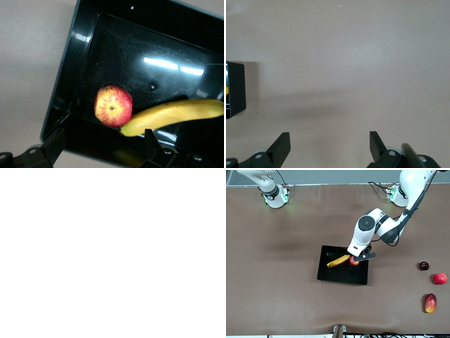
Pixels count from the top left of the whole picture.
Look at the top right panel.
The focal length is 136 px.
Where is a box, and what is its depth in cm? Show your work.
Position in the image: (235, 89)
Edge pixels: (236, 63), (236, 114)
Span in pixels = 114 - 63 = 51 px
True span: about 22.5 cm
Depth = focal length * true span / span in pixels = 136 * 22.5 / 51 = 60.0 cm
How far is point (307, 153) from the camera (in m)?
0.673
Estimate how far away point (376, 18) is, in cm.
58.4
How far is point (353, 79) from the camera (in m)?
0.620
